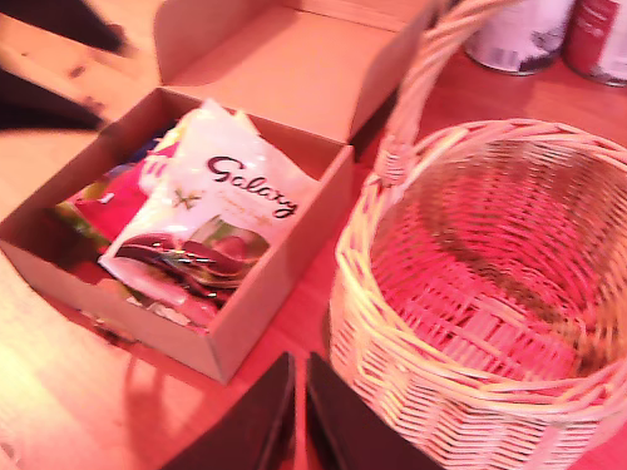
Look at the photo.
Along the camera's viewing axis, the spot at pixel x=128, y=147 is 495 mm out.
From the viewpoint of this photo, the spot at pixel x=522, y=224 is 424 mm away.
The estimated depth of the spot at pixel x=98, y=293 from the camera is 371 mm.
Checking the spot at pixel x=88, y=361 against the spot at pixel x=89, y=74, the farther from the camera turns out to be the spot at pixel x=89, y=74.
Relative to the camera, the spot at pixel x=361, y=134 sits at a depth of 552 mm.
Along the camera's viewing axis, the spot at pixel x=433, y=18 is 562 mm out.
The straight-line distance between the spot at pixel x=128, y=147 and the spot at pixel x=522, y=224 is 330 mm.
